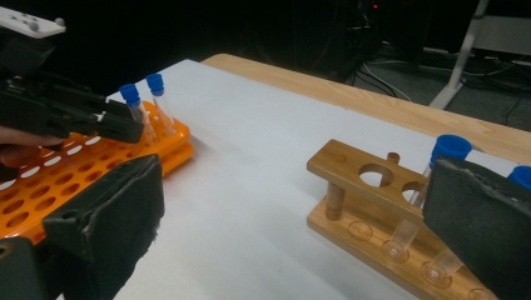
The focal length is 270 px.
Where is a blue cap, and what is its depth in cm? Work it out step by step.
Pixel: (452, 145)
Opposite edges: (433, 151), (469, 142)
Size in pixels = sqrt((469 - 433)^2 + (151 - 142)^2) = 37 px
True size: about 1.9 cm
Distance from the camera = focal length * true size / size in pixels = 270 * 1.9 / 37 = 13.9 cm
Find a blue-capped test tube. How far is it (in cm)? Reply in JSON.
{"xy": [155, 83], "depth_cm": 27.7}
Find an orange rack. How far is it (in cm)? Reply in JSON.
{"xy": [63, 171], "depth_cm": 28.7}
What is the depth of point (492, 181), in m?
0.066
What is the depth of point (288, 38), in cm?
151.5
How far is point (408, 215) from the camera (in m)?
0.163
